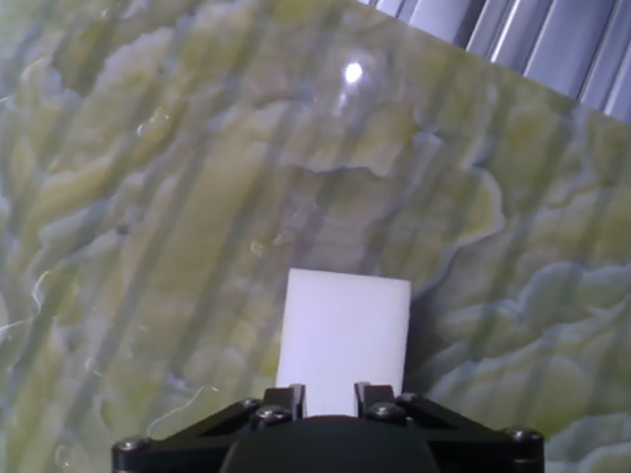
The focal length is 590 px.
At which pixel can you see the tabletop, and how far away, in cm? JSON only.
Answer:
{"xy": [112, 225], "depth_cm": 35.6}

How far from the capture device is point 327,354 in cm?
32.4

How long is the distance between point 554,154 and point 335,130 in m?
0.138

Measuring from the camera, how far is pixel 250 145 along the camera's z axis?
0.362 m

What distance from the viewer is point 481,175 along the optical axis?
1.195 ft

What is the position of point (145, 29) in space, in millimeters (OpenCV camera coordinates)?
(-103, -126, 365)

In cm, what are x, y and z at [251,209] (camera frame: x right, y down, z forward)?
(-3.8, -1.6, 35.9)

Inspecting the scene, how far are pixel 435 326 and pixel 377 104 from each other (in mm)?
141

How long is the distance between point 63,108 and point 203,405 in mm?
194

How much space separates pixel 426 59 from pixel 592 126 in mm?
113

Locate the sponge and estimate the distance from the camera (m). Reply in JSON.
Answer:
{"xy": [345, 338], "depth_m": 0.325}

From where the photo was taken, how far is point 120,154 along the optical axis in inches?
14.14

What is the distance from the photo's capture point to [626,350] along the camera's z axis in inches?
14.12

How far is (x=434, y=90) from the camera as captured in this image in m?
0.368

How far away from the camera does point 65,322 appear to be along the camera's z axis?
13.81 inches

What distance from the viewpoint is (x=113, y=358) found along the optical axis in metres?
0.350
